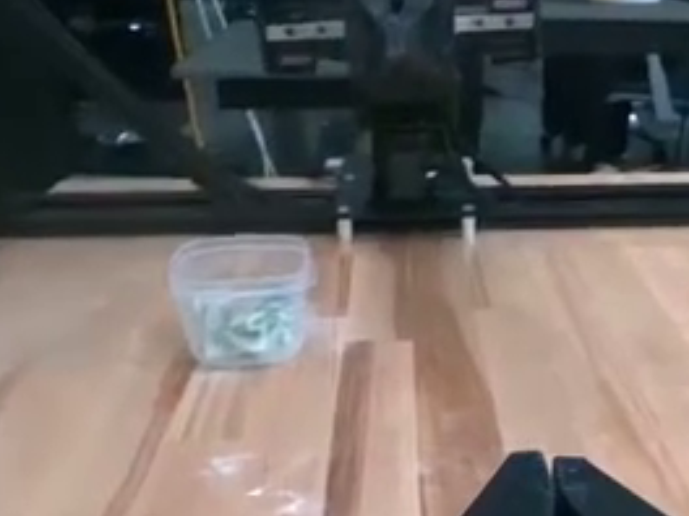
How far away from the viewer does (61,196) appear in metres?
0.816

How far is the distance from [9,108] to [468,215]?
15.98 inches

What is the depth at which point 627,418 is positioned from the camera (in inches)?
17.36

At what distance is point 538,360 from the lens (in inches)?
20.09

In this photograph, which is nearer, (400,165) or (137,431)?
(137,431)

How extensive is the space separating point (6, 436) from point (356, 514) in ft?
0.656

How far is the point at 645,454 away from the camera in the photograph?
1.329 ft

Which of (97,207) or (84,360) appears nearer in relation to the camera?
(84,360)

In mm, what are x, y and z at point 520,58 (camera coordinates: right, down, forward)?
(118, -131, 563)

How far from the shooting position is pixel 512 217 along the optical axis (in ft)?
2.440

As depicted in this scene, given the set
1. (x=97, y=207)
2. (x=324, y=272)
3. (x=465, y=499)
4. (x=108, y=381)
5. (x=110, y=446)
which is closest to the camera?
(x=465, y=499)

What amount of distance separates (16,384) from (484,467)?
0.282m

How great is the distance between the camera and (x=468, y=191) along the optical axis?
0.746m

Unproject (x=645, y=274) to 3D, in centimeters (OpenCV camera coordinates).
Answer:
(23.3, 1.2, 63.1)

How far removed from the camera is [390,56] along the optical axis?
547 millimetres

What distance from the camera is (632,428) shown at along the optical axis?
429 millimetres

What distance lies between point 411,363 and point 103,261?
308mm

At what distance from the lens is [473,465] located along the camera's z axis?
410 millimetres

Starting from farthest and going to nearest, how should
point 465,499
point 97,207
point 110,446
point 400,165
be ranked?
point 97,207 → point 400,165 → point 110,446 → point 465,499

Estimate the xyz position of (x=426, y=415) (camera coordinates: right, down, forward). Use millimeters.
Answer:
(46, 86, 456)

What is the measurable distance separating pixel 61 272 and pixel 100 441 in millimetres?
265

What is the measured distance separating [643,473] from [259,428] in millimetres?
201

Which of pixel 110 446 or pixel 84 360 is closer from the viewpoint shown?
pixel 110 446
